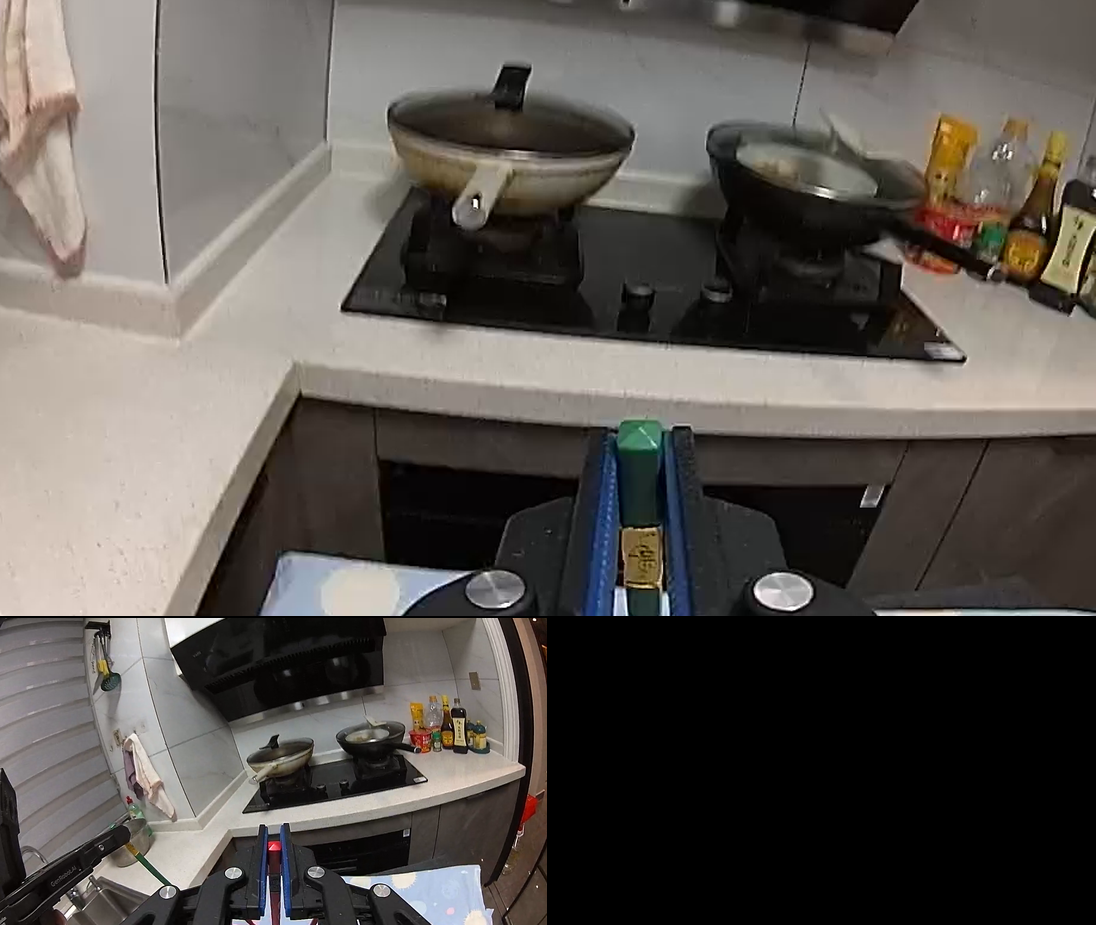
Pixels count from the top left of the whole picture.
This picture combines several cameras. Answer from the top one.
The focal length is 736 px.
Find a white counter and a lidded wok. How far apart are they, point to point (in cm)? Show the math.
White counter: at (757, 376), depth ≈ 77.1 cm
Lidded wok: at (507, 150), depth ≈ 81.3 cm
Gap in the image plane ≈ 37.1 cm
Depth gap = 81.3 - 77.1 = 4.2 cm
Distance = √(gap in the image plane² + depth gap²) = √(37.1² + 4.2²) = 37.3 cm
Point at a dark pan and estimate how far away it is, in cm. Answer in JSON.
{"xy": [805, 187], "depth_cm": 87.9}
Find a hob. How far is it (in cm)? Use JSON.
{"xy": [650, 293], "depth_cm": 83.8}
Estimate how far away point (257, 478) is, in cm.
56.7
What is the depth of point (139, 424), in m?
0.507
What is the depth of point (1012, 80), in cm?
124.2
